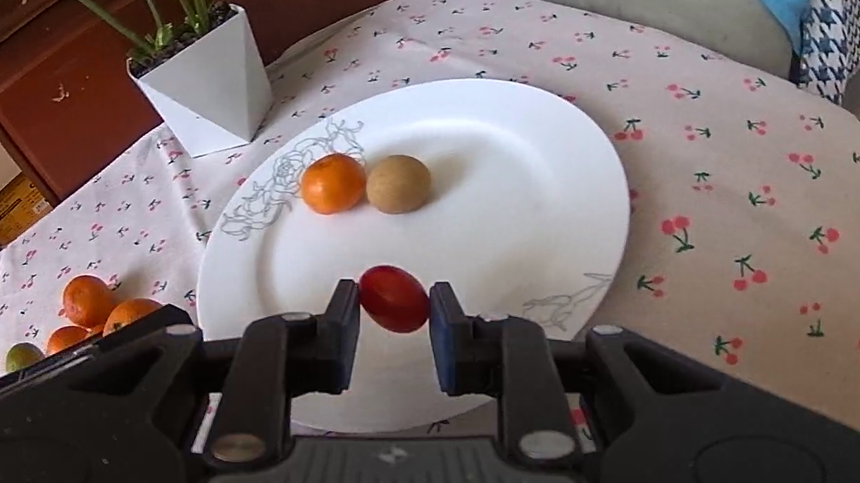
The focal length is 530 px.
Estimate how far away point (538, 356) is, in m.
0.080
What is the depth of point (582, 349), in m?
0.088
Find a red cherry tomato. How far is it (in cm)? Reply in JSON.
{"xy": [394, 299], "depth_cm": 13.1}
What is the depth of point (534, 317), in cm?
17.2
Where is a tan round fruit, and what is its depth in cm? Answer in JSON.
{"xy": [397, 184], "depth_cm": 23.2}
